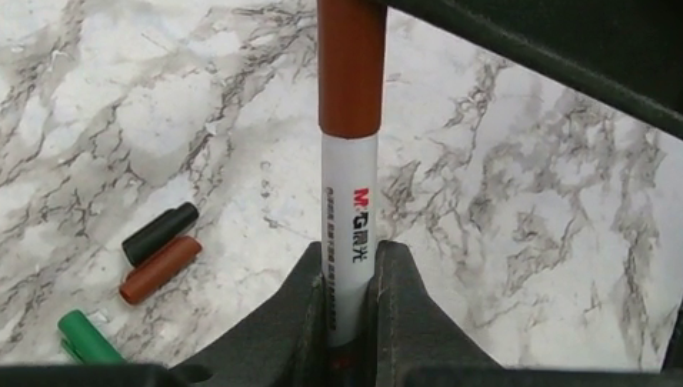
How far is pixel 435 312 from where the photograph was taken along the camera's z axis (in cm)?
9.9

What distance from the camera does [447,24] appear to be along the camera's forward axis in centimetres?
9.5

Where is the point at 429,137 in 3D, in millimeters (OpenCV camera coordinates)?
(59, -37, 413)

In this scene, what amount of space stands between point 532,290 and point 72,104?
0.29m

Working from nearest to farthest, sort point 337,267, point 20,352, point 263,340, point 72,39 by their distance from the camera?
1. point 263,340
2. point 337,267
3. point 20,352
4. point 72,39

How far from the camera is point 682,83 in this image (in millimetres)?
109

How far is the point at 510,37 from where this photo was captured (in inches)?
3.82

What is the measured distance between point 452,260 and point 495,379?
0.34 metres

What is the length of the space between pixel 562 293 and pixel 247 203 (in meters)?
0.20

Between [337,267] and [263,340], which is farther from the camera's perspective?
[337,267]

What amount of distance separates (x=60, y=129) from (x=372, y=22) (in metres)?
0.28

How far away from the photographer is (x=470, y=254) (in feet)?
1.24

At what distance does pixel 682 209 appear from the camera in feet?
1.54

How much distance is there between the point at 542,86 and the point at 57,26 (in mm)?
342

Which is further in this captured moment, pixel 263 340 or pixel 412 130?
pixel 412 130

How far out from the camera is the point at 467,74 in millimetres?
457

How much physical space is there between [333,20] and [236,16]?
1.076ft

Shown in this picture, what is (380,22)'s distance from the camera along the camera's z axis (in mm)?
98

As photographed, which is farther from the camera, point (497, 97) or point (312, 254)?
point (497, 97)

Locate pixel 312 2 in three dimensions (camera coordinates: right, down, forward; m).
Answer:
(-0.020, -0.135, 0.437)

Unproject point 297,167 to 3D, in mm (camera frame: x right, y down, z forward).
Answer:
(-25, -15, 366)

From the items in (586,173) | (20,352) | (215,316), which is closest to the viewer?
(20,352)

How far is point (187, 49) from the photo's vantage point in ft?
1.24
